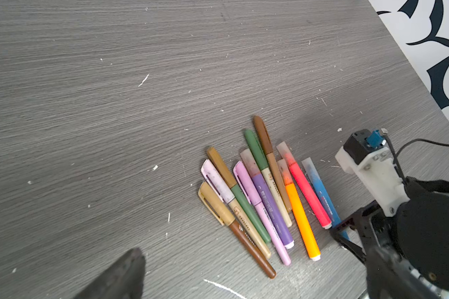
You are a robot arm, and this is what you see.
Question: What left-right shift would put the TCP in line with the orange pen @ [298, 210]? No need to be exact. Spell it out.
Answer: seven centimetres right

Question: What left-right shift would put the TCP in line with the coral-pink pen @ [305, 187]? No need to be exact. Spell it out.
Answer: eight centimetres right

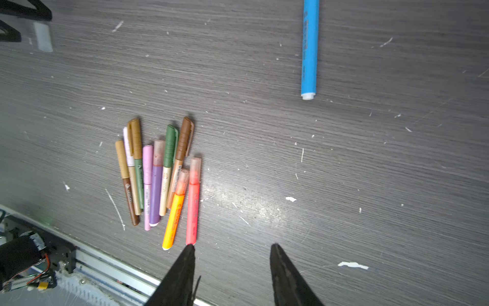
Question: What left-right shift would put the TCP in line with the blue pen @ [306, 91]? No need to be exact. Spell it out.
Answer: eight centimetres right

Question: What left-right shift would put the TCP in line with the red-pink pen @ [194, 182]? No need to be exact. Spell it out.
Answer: six centimetres left

